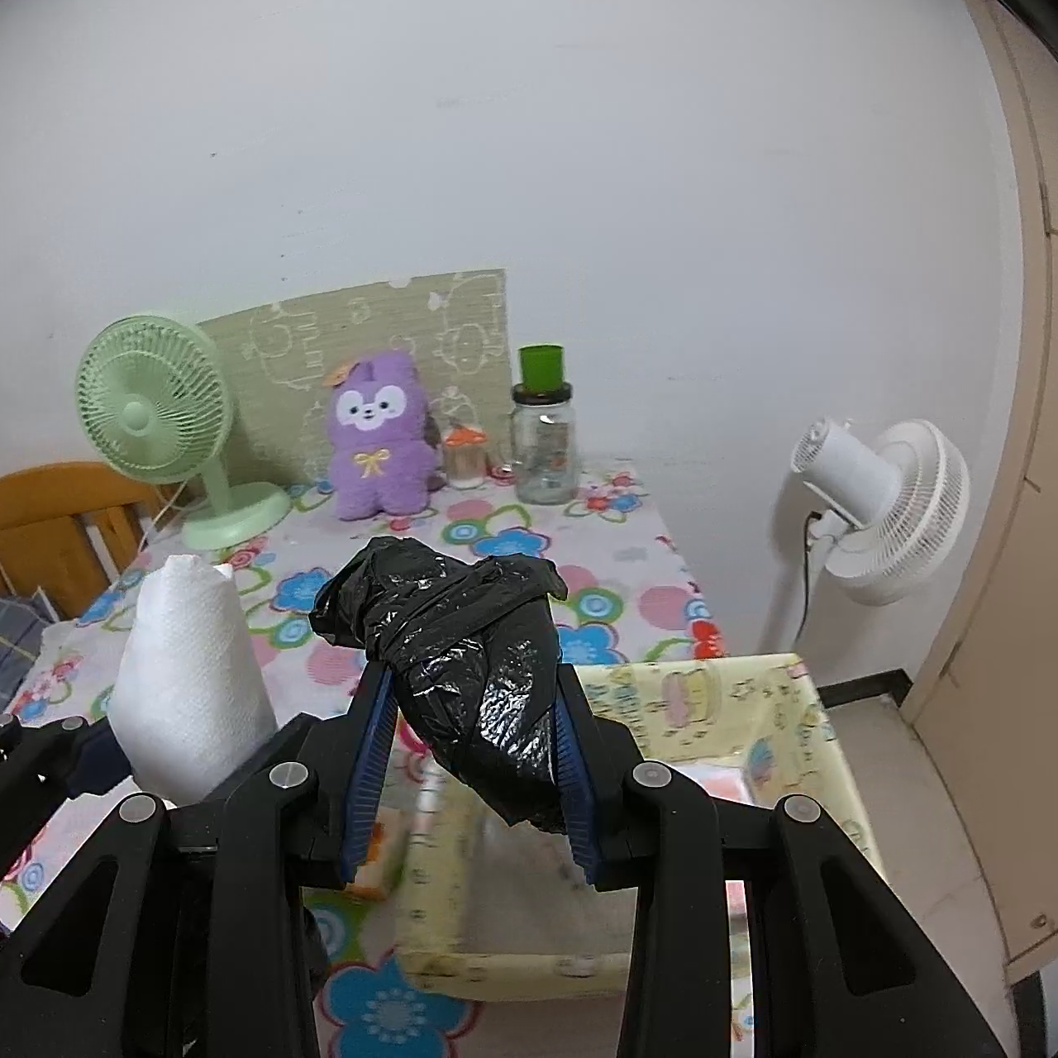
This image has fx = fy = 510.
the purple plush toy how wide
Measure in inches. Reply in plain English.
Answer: Width-wise, the purple plush toy comes in at 4.8 inches.
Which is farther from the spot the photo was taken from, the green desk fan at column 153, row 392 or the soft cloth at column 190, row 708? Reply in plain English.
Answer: Of the green desk fan at column 153, row 392 and the soft cloth at column 190, row 708, the one with the larger depth is the green desk fan.
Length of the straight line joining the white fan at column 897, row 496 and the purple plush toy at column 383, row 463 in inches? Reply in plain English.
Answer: From the white fan at column 897, row 496 to the purple plush toy at column 383, row 463 it is 27.2 inches.
